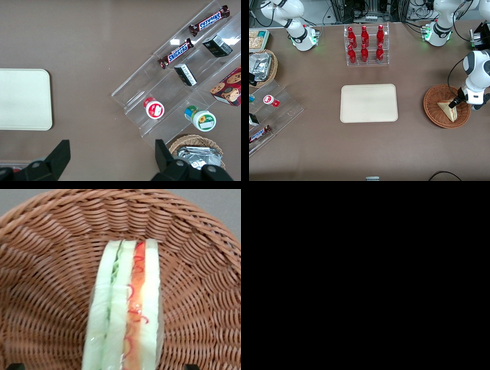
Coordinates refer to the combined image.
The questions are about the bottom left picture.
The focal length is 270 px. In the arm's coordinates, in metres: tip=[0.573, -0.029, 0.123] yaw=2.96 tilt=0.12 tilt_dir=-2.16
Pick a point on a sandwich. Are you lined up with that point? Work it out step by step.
Sandwich: pixel (123, 334)
Where the gripper would land: (106, 368)
Gap right in the image: about 0.011 m
Gap up in the image: about 0.017 m
Image right, in the arm's axes = (cos(yaw), sin(yaw)) = (cos(2.96), sin(2.96)) = (-0.984, 0.181)
Image up, in the arm's axes = (-sin(yaw), cos(yaw)) = (-0.181, -0.984)
Move = gap right * image right + gap up * image up = 0.011 * (-0.984, 0.181) + 0.017 * (-0.181, -0.984) = (-0.014, -0.015) m
Target = tip + move = (0.573, -0.029) + (-0.014, -0.015) = (0.559, -0.044) m
Length of the move = sqrt((-0.014)^2 + (-0.015)^2) = 0.021 m
Lined up (within 0.02 m)? 0.021 >= 0.02, so no
